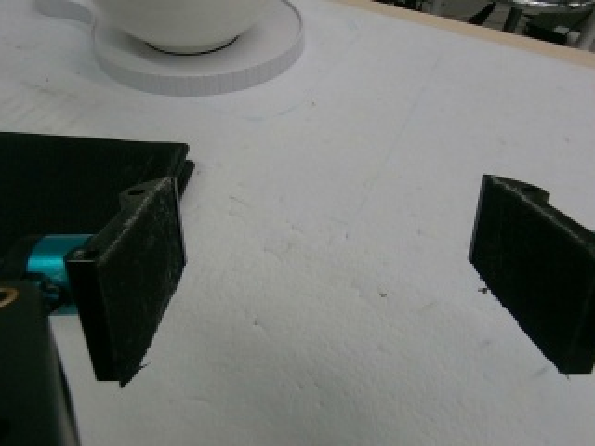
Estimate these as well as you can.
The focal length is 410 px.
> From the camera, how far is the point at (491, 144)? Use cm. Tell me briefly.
It's roughly 25.7 centimeters from the lens.
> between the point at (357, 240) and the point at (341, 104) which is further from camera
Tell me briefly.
The point at (341, 104), I'd say.
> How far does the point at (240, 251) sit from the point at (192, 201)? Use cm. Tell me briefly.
It's about 4.3 centimeters.
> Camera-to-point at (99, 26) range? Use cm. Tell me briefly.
Roughly 31.5 centimeters from the viewpoint.
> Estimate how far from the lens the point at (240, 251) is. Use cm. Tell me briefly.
Maybe 19.8 centimeters.
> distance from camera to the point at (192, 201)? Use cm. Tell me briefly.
About 21.7 centimeters from the camera.
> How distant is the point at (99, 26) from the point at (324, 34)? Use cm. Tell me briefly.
I get 18.2 centimeters.
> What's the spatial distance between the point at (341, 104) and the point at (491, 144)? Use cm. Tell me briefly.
Roughly 10.1 centimeters in a straight line.
